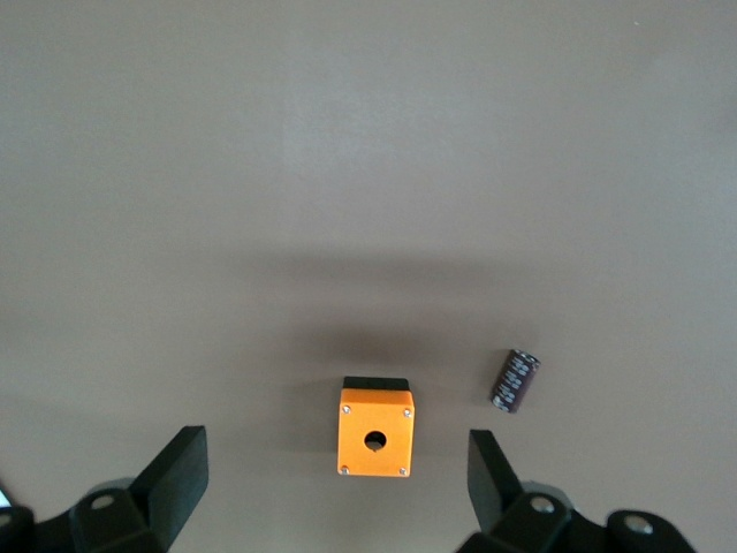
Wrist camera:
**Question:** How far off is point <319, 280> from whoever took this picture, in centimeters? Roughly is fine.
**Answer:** 46 cm.

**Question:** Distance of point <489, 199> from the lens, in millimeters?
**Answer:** 441 mm.

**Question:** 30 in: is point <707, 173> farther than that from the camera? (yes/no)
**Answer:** No.

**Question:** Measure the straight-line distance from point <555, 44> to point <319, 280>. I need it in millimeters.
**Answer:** 318 mm.

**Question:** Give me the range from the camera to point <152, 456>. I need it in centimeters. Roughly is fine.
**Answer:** 50 cm.

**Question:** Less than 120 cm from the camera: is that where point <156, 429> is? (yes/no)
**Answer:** Yes.

